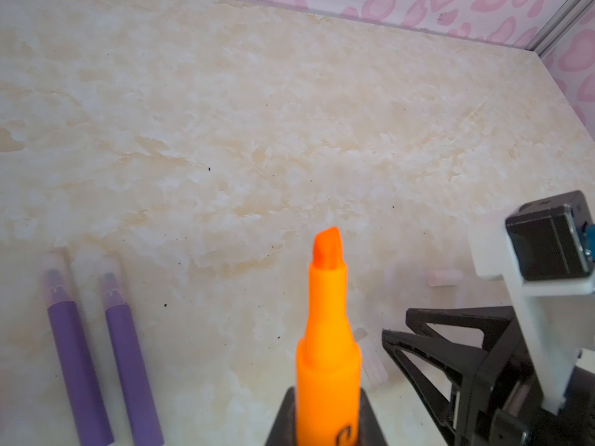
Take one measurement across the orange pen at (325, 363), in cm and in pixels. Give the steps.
True size ≈ 1.4 cm
Edge pixels: (296, 363), (360, 364)
Apparent size = sqrt((360 - 296)^2 + (364 - 363)^2) = 64 px
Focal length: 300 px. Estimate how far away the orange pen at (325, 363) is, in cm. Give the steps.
Depth = focal length * true size / apparent size = 300 * 1.4 / 64 = 6.6 cm
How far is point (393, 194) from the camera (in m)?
0.346
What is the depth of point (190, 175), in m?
0.278
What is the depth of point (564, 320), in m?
0.146
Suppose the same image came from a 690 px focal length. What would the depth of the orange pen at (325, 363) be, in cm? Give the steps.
Depth = focal length * true size / apparent size = 690 * 1.4 / 64 = 15.1 cm
